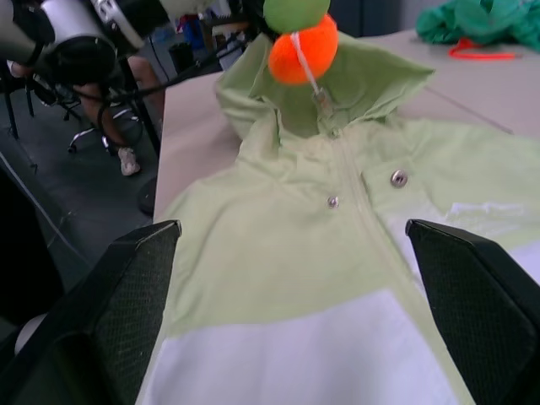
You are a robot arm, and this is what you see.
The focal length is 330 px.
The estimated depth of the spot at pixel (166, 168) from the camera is 431mm.
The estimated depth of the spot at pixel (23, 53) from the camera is 306mm.
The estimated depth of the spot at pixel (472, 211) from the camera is 256mm.
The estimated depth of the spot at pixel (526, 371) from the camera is 58mm.
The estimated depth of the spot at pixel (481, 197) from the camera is 266mm.
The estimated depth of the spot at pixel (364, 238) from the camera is 248mm.
